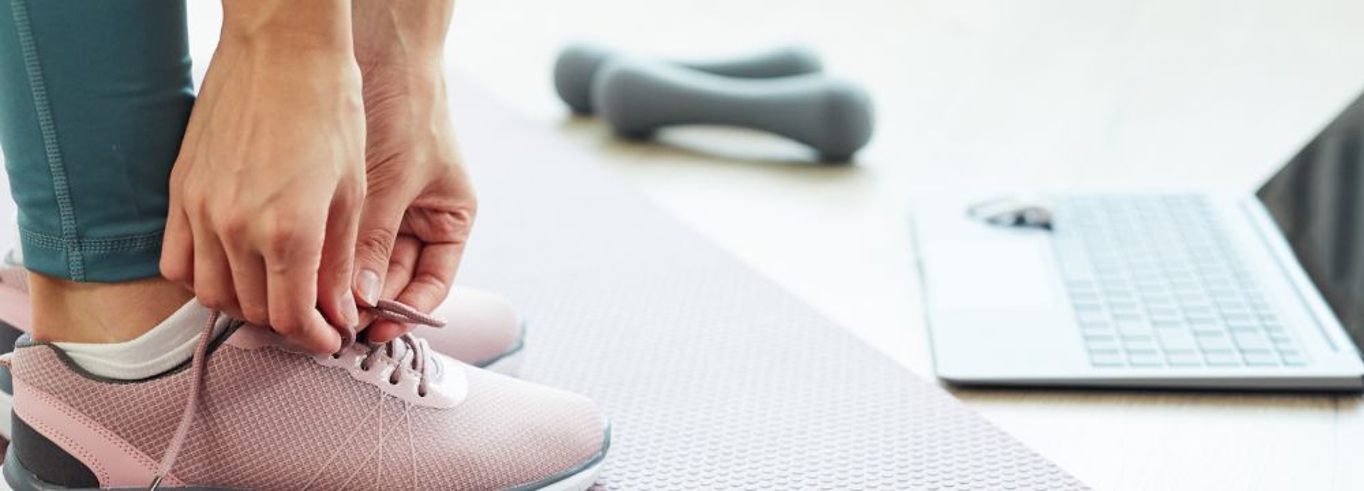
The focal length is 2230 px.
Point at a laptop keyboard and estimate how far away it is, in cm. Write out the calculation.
Location: (1162, 285)
Endpoints: (1056, 222), (1301, 364)
Span in pixels = sqrt((1301 - 1056)^2 + (364 - 222)^2) = 283 px
Physical span ≈ 16.0 cm
Distance = focal length * physical span / span in pixels = 2230 * 16.0 / 283 = 126.1 cm
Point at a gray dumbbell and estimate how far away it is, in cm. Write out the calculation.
Location: (734, 104)
Endpoints: (592, 87), (870, 120)
Span in pixels = sqrt((870 - 592)^2 + (120 - 87)^2) = 280 px
Physical span ≈ 20.2 cm
Distance = focal length * physical span / span in pixels = 2230 * 20.2 / 280 = 160.9 cm
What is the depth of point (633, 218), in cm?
142.7
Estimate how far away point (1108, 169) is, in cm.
153.8
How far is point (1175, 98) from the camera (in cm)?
170.7
